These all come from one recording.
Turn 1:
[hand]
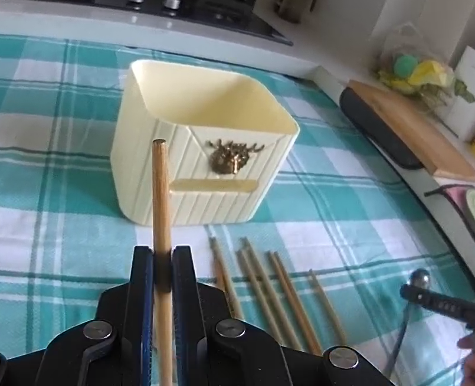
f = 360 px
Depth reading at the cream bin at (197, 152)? 315 mm.
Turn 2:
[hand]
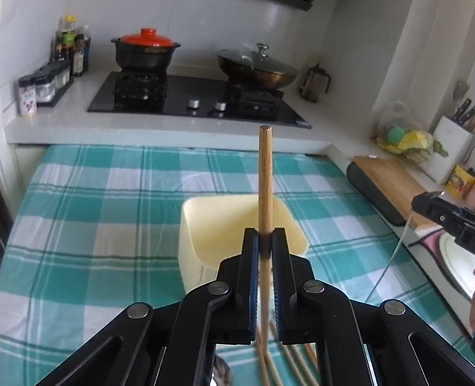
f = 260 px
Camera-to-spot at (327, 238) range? 554 mm.
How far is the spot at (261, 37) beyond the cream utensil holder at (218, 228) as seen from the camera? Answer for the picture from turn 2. 661 mm.
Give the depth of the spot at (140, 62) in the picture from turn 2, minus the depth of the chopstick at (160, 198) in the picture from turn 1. 598 mm.
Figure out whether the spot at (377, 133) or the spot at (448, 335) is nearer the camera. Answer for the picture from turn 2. The spot at (448, 335).
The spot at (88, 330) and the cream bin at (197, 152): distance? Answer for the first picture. 249 mm.
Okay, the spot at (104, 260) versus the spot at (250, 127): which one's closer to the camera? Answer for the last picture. The spot at (104, 260).
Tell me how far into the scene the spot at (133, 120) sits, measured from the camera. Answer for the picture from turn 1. 324 mm.
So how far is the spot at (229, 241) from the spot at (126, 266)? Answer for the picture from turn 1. 121 mm.
